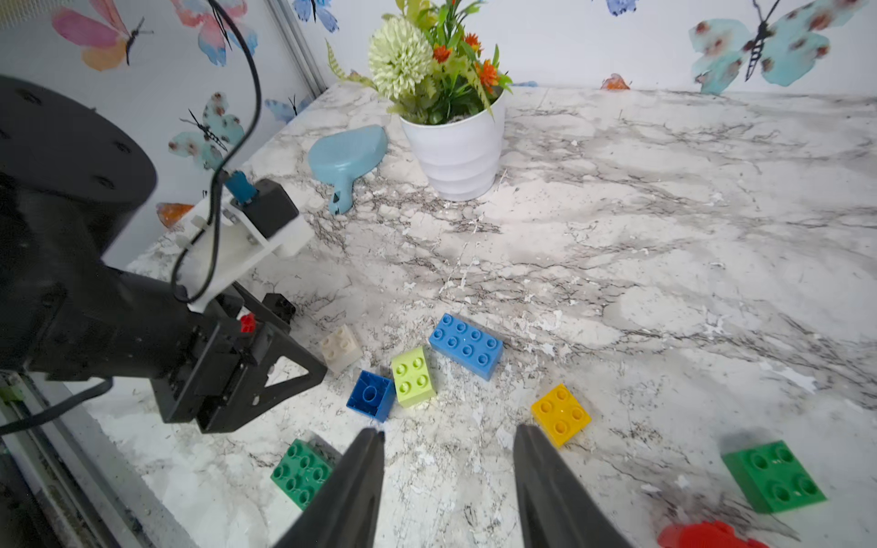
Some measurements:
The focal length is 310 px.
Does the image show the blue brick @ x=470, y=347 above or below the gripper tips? The blue brick @ x=470, y=347 appears above the gripper tips in the image.
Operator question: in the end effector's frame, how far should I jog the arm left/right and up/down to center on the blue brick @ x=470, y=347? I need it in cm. The alignment correction needed for the blue brick @ x=470, y=347 in the gripper's frame is 2.6 cm to the right and 9.4 cm down.
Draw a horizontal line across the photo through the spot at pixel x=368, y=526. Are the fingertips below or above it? In the photo, the fingertips are above the spot at pixel x=368, y=526.
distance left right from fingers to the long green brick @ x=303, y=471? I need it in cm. 11.5 cm to the left to line up with the long green brick @ x=303, y=471.
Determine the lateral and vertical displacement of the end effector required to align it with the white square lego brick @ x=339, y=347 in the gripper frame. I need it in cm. Aligning the claw with the white square lego brick @ x=339, y=347 in the gripper's own frame takes 10.6 cm to the left and 11.7 cm down.
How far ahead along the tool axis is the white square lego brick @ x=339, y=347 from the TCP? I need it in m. Estimated 0.186 m.
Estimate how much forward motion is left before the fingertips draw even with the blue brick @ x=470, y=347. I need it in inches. Approx. 6.3 in.
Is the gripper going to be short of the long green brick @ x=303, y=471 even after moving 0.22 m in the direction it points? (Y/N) N
